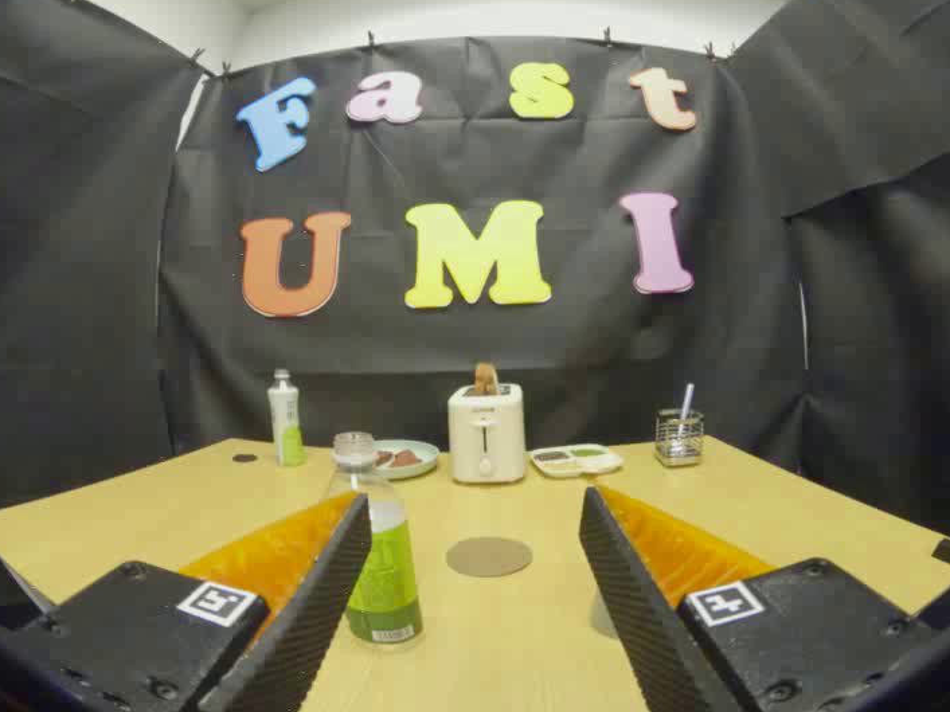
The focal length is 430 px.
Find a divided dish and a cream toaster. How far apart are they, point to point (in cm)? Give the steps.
Divided dish: at (578, 458), depth ≈ 73.6 cm
Cream toaster: at (487, 433), depth ≈ 68.1 cm
Gap across the image ≈ 18.6 cm
Depth gap = 73.6 - 68.1 = 5.5 cm
Straight-line distance = sqrt(gap across the image^2 + depth gap^2) = sqrt(18.6^2 + 5.5^2) = 19.4 cm
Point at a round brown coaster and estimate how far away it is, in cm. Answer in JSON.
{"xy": [489, 556], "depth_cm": 40.7}
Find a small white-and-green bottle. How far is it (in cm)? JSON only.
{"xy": [286, 421], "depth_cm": 75.1}
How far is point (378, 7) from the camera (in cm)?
116.8
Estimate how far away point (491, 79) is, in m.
1.075
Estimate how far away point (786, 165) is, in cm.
89.8
